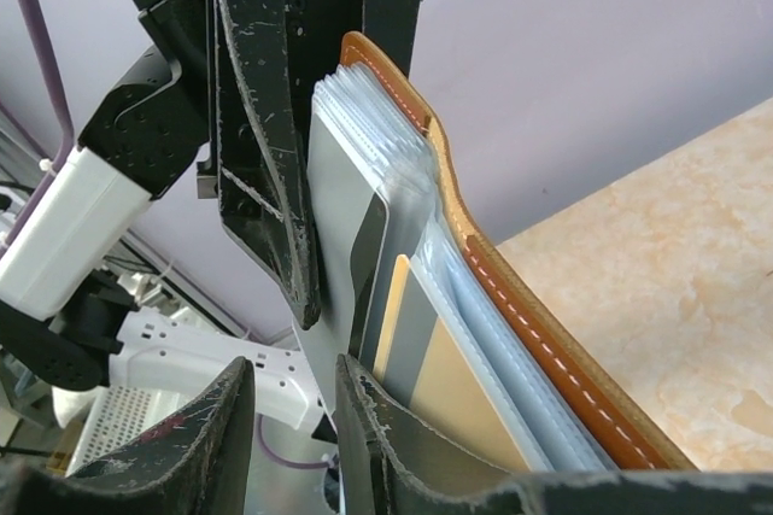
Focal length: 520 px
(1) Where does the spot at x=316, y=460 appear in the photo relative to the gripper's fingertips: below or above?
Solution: below
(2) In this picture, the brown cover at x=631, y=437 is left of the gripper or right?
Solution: right
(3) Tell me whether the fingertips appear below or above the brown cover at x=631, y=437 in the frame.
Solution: above
